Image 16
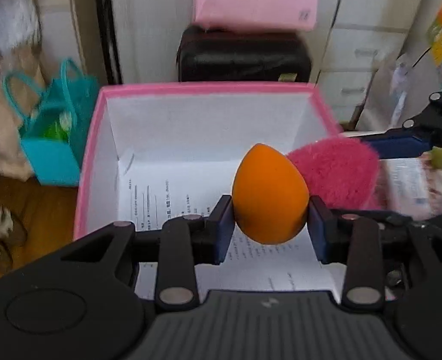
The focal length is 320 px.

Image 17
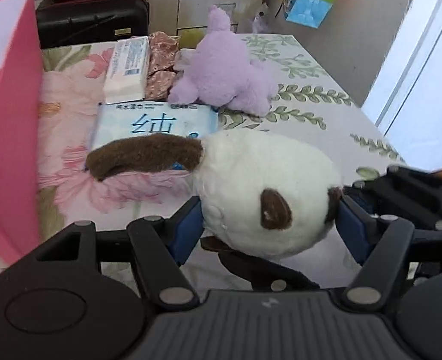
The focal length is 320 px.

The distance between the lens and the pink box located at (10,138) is 7.5 in.
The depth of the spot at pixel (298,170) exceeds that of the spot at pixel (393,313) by 3.5 in.
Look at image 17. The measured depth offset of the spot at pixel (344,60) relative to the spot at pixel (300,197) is 25.1 in.
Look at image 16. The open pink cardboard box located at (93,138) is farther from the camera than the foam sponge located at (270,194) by 4.2 in.
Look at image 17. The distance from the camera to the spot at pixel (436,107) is 32.5 in.
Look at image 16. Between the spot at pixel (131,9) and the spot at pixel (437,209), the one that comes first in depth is the spot at pixel (437,209).
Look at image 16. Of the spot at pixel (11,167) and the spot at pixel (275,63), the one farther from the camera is the spot at pixel (11,167).
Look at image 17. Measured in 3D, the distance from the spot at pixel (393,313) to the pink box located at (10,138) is 9.3 in.
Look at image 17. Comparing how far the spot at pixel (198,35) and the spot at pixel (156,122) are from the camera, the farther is the spot at pixel (198,35).
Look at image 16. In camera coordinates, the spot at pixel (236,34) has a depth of 31.1 in.
